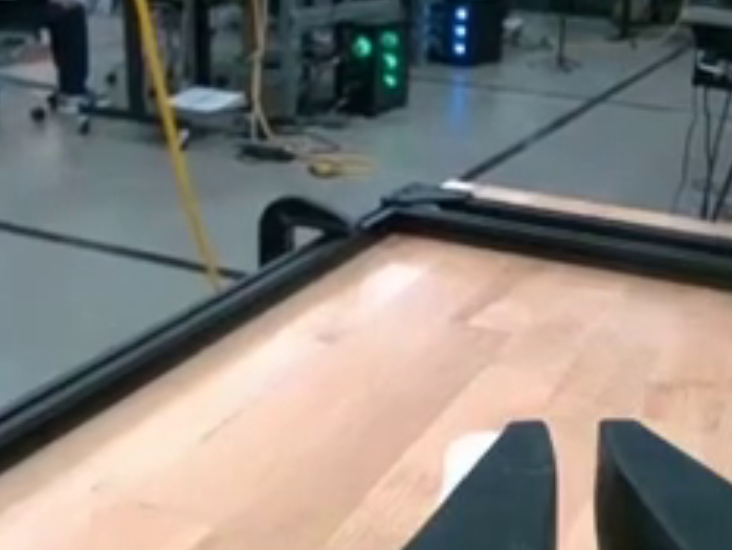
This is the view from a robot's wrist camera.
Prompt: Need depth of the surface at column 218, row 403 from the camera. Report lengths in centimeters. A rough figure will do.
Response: Around 55 centimeters.

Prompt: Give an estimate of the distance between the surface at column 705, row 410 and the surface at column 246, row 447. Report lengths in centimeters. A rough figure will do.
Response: 25 centimeters

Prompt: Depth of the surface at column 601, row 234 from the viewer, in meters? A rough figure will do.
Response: Roughly 0.80 meters.

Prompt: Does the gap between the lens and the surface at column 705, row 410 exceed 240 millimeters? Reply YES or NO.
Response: YES

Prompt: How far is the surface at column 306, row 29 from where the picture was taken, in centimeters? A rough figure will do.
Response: 458 centimeters or so.

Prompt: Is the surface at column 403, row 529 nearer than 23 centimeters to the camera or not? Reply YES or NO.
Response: NO

